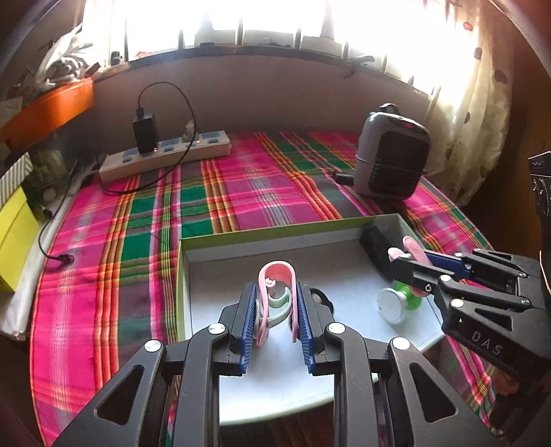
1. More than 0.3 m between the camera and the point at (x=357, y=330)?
No.
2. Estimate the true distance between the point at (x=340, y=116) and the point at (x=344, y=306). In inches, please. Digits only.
20.8
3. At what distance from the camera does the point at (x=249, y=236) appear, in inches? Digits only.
7.5
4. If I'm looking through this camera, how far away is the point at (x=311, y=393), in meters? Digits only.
0.122
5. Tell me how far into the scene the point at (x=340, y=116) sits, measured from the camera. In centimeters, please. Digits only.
50.8
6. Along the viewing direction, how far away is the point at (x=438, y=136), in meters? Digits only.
0.544
